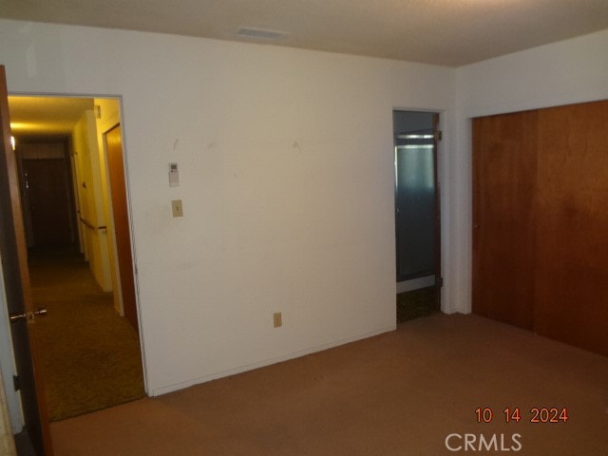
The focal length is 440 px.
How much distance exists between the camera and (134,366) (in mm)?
3537

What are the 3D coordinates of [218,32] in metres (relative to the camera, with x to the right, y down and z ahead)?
(-0.55, -1.26, 2.87)

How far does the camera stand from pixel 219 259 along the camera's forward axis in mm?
3178

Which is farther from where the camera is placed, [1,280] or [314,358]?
[314,358]

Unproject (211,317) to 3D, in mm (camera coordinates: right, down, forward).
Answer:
(-665, 644, 3184)

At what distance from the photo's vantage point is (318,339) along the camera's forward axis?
3.66 meters

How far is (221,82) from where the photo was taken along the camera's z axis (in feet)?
10.1

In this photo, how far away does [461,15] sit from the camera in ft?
8.79

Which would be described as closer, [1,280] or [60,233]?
[1,280]

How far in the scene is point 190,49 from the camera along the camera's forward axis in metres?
2.94

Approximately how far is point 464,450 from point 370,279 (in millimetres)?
1719

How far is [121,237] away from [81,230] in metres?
4.91

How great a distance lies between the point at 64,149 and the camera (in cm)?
959

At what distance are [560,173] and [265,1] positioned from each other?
2676 millimetres

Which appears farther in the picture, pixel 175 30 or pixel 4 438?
pixel 175 30

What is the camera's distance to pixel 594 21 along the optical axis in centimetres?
291

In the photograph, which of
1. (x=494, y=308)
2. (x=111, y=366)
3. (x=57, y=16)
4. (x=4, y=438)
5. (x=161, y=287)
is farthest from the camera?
(x=494, y=308)

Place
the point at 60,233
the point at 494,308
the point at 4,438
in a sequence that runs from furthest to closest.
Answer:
the point at 60,233
the point at 494,308
the point at 4,438

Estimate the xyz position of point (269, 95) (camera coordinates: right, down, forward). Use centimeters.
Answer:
(-25, -97, 326)

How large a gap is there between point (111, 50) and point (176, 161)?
2.50 feet

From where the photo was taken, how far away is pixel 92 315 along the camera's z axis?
4.87 metres

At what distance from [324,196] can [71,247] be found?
7949mm

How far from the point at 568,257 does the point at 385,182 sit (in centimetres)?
159
